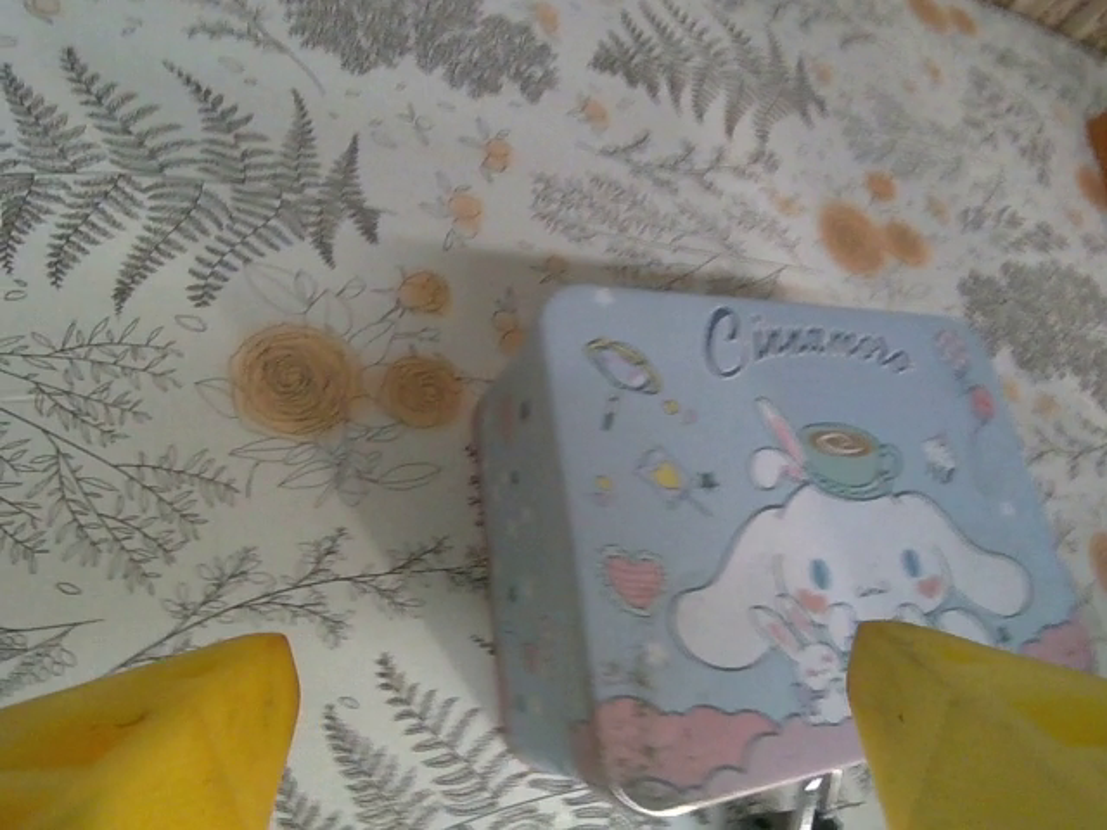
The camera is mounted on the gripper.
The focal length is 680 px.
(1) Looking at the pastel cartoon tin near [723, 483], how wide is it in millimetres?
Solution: 126 mm.
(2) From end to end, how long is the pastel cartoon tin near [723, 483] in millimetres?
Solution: 184 mm.
